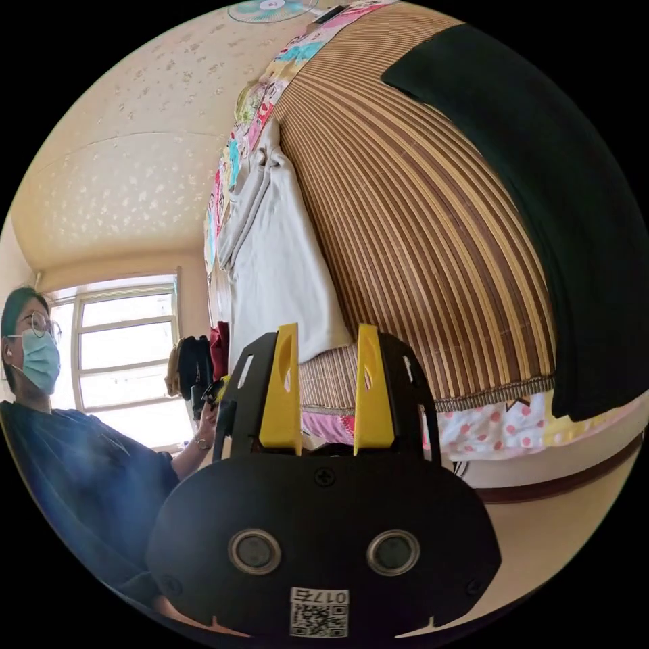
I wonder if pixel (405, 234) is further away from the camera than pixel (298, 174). no
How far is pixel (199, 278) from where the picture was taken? 173.0 centimeters
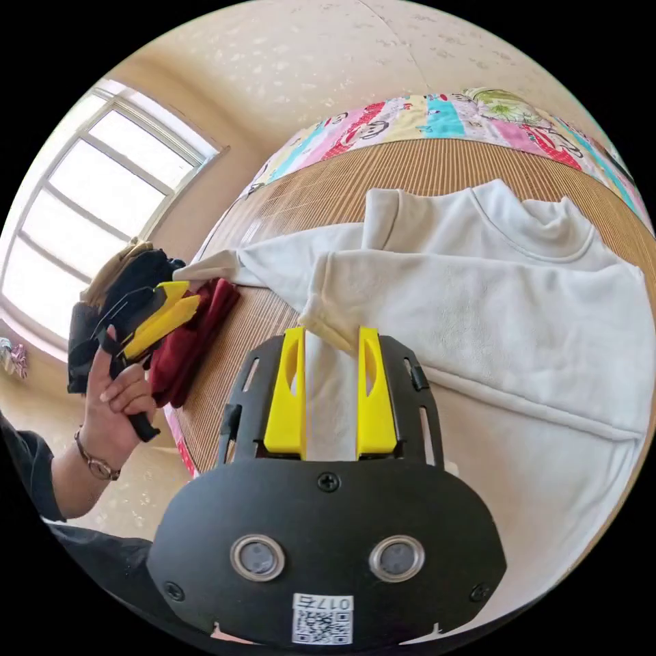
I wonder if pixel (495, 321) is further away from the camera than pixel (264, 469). yes
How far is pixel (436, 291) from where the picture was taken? 16.0 centimeters
